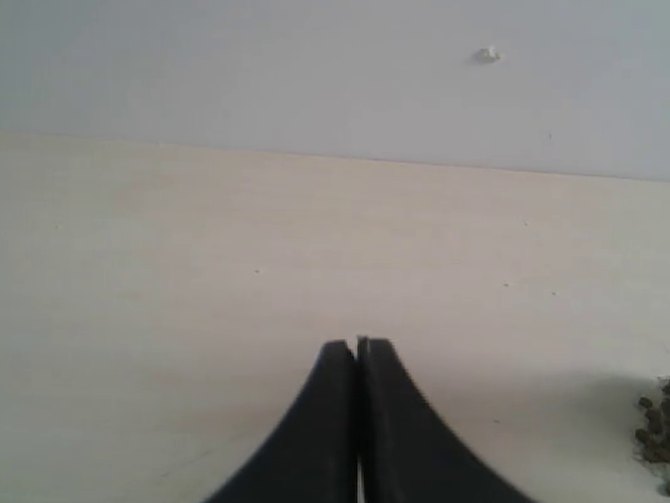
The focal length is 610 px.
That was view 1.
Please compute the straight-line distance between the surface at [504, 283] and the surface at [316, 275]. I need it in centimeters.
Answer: 15.2 cm
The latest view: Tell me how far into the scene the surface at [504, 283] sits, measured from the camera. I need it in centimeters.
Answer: 49.8 cm
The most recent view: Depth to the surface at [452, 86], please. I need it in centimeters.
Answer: 62.4 cm
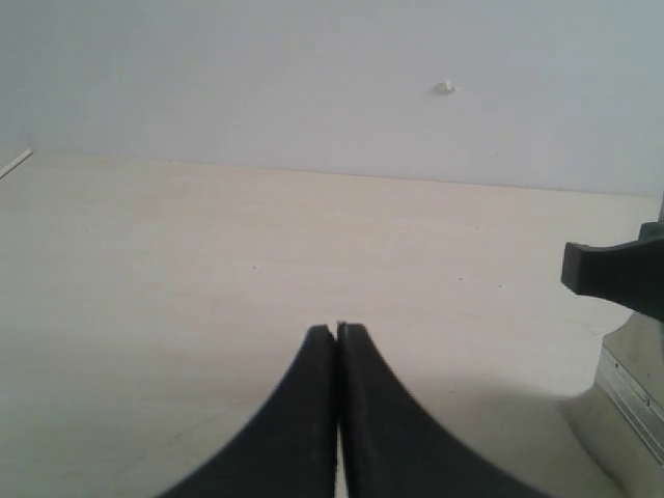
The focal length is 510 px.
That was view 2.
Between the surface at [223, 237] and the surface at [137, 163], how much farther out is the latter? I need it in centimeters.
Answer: 13.8 cm
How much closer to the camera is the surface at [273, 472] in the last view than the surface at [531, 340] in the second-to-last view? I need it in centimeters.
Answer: 37.7 cm
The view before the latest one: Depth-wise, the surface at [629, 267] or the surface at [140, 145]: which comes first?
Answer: The surface at [629, 267]
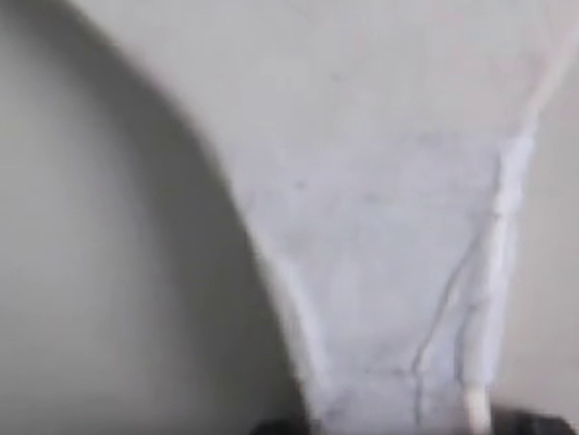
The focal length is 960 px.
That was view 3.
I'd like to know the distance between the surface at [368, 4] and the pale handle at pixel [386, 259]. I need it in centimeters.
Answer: 2.8 cm
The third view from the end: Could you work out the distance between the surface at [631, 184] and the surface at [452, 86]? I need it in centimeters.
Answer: 23.2 cm
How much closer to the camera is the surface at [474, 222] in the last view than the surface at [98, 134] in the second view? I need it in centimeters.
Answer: 55.4 cm
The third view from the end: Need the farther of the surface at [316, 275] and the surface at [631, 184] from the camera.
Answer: The surface at [631, 184]
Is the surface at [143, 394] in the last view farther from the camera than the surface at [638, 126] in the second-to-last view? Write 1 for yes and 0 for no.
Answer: 0
